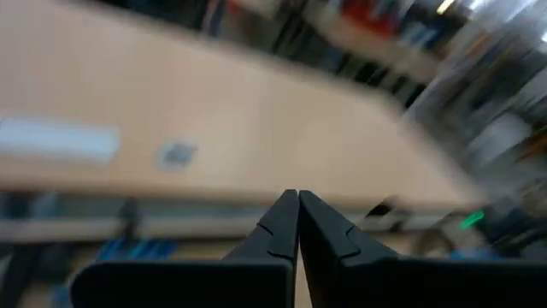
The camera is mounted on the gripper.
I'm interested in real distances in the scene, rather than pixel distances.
pixel x=158, y=150 / pixel x=261, y=209 distance:
240 millimeters.
dist pixel x=46, y=56 to pixel x=297, y=141:
624 millimeters.
pixel x=456, y=194 distance from viewpoint:
940 millimeters.
pixel x=44, y=156 depth value:
444 millimeters.
